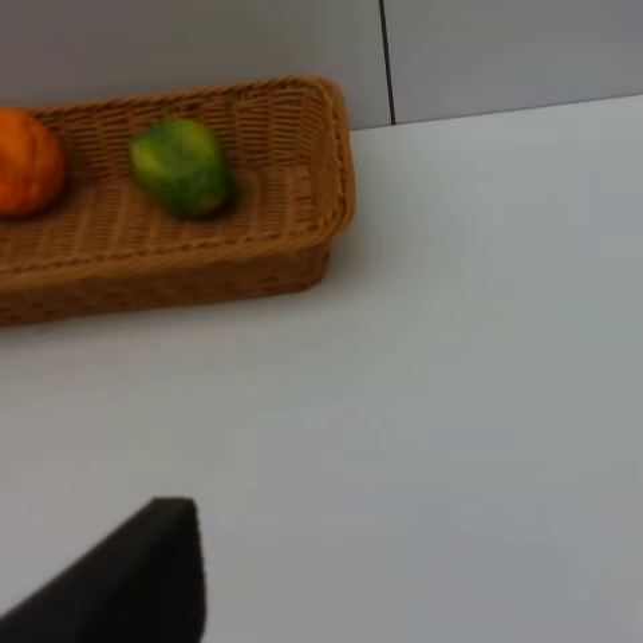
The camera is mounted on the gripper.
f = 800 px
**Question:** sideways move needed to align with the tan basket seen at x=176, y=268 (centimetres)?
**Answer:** Laterally, the tan basket seen at x=176, y=268 lies away from the gripper tips by 15.1 centimetres left.

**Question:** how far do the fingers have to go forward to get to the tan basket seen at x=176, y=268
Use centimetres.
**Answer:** Looking down the gripper's axis, the fingertips are behind the tan basket seen at x=176, y=268 by 35.8 centimetres.

